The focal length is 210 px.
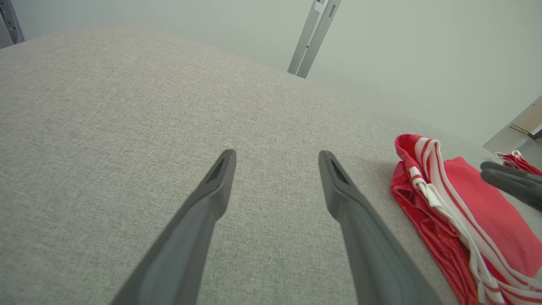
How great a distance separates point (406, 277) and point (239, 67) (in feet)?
1.242

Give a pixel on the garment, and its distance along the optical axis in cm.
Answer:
(478, 203), 23.6 cm

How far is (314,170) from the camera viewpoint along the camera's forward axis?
0.766ft

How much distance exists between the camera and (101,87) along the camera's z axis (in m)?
0.227

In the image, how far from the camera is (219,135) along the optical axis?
0.745 feet

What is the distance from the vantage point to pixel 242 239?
16.3 cm

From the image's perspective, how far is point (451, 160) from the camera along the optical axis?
276 mm

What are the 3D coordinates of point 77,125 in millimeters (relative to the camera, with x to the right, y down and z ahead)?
(-181, -19, 185)

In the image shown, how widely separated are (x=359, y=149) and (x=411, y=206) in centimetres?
9.4

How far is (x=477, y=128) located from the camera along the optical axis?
903 millimetres

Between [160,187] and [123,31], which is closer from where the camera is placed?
[160,187]

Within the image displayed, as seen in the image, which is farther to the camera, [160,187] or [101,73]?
[101,73]

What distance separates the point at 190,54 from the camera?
0.356m

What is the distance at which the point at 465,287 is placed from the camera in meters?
0.175

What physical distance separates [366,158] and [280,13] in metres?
0.588

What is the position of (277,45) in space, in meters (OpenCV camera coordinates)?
(0.022, -0.352, 0.718)

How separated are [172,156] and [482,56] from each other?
104.8 centimetres

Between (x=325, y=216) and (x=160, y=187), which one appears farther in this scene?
(x=325, y=216)
